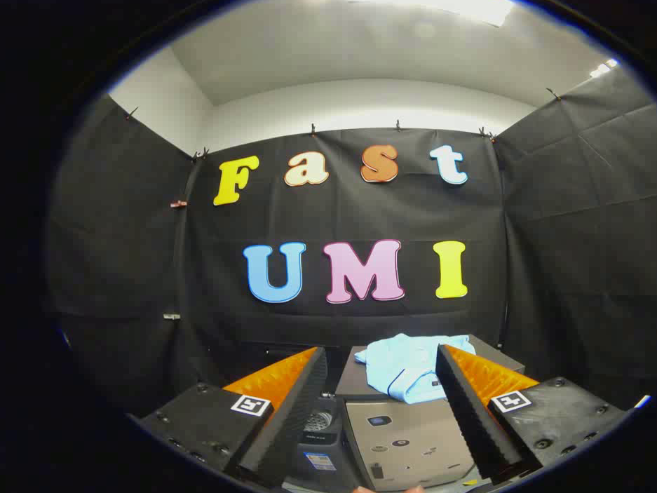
> Range to the dark lid seen at <355, 378>?
A: 1162 millimetres
B: 419 millimetres
C: 1934 millimetres
D: 698 millimetres
B
> How much farther from the viewer is the spot at <235, 121> than the spot at <400, 275>?
A: 842 millimetres
B: 438 millimetres
B
> what is distance of the spot at <470, 204> to the camera
A: 516 millimetres
B: 259 millimetres
C: 1029 millimetres
D: 2048 millimetres
C
> Which is closer: the spot at <221, 146>, the spot at <412, 311>?
A: the spot at <412, 311>
B: the spot at <221, 146>
A
> Given 500 millimetres, is the spot at <515, 326> nearer the camera than that?
A: No
B: Yes
A
> Distance of the spot at <221, 146> relative to the spot at <235, 121>?
A: 72 millimetres
B: 283 millimetres
C: 143 millimetres
D: 561 millimetres
B
> What's the spatial distance between the dark lid seen at <355, 378> and the spot at <470, 204>?
A: 1097 millimetres
B: 3544 millimetres
C: 2397 millimetres
D: 1621 millimetres
A
> At what distance from the camera does the spot at <345, 214> appear?
A: 614 millimetres
B: 1116 millimetres
C: 186 millimetres
D: 338 millimetres
B
